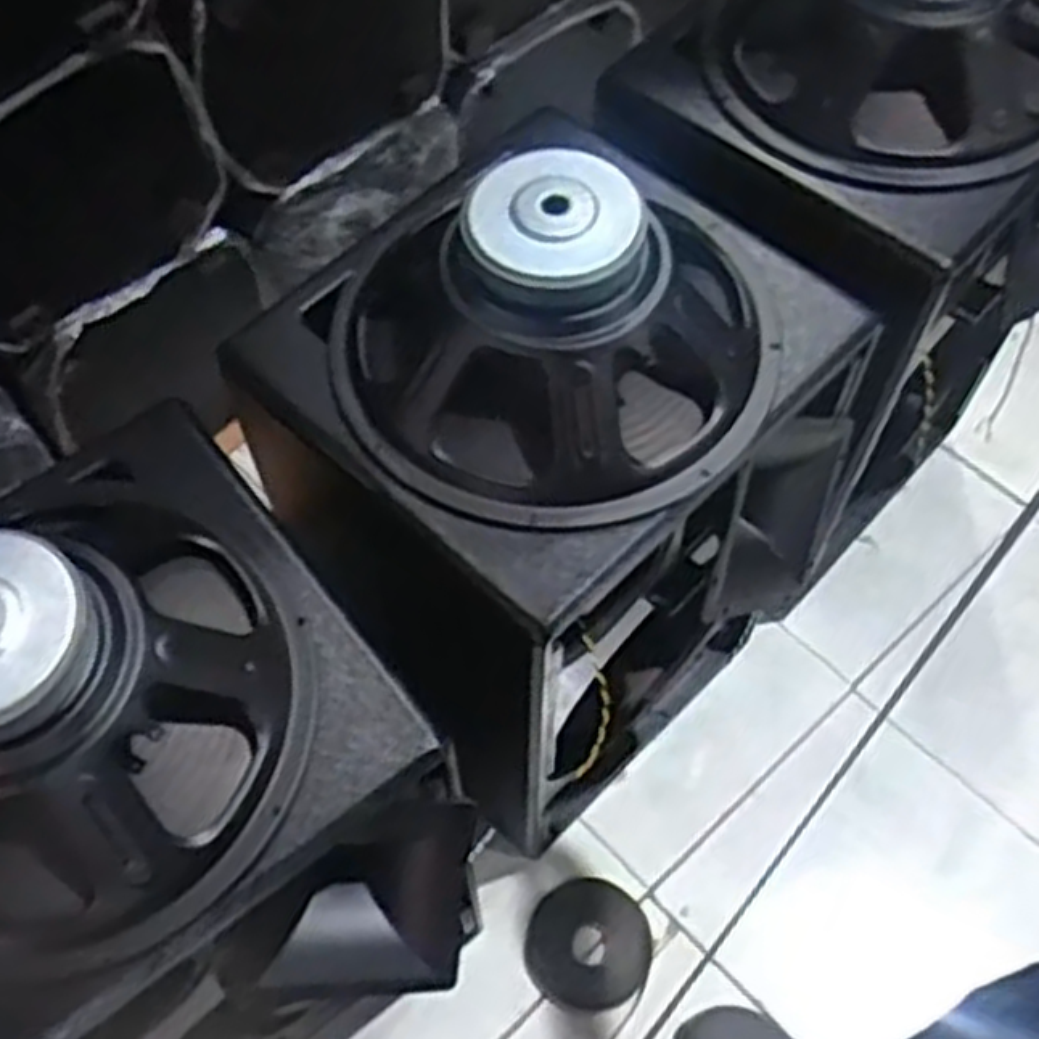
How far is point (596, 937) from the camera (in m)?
1.396
